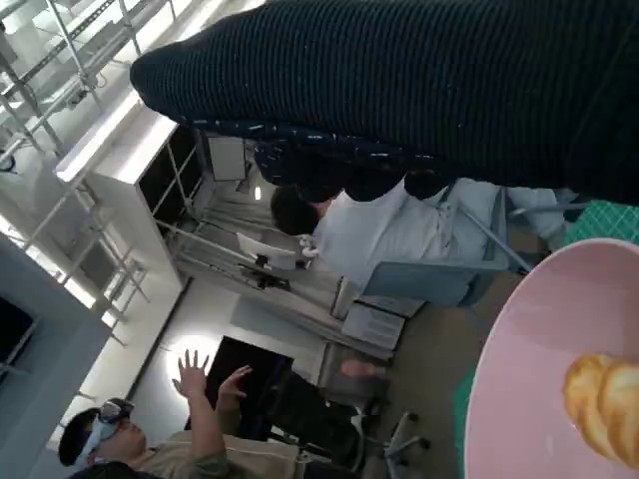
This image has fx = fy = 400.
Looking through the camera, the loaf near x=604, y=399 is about 0.2m away.
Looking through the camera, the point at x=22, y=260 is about 2.5m away.
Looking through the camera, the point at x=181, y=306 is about 4.6m away.
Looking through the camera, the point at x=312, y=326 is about 4.5m away.
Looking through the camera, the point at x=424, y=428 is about 2.7m away.
